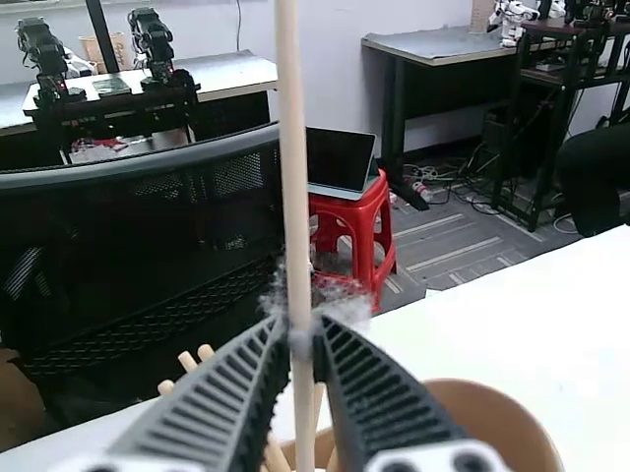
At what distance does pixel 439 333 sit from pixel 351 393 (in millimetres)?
407

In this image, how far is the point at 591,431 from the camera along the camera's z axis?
0.37 meters

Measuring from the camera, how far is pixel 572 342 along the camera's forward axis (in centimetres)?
44.3

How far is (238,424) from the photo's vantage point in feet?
0.28

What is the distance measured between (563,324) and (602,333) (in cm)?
3.6

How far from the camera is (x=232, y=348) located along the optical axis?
106mm

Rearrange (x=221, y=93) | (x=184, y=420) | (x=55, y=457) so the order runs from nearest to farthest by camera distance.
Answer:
(x=184, y=420)
(x=55, y=457)
(x=221, y=93)

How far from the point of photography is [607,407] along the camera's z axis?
1.262 feet

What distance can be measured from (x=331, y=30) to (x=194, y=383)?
2.09 meters

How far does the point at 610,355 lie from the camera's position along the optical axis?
16.77 inches

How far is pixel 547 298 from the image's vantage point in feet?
1.63

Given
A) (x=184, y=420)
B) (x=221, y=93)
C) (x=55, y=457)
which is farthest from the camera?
(x=221, y=93)

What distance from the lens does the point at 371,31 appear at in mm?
2035

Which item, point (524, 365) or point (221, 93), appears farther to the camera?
point (221, 93)

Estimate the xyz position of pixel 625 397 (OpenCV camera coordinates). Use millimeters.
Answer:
(272, 140, 389)

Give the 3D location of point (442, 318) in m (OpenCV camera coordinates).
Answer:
(0.140, 0.089, 0.493)

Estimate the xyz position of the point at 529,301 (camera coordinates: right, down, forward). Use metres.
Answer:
(0.237, 0.071, 0.497)

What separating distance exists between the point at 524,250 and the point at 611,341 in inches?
56.81

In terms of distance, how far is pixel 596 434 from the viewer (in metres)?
0.37

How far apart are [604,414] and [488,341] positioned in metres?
0.11

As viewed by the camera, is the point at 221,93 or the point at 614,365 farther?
the point at 221,93

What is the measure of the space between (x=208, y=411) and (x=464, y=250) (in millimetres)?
1834
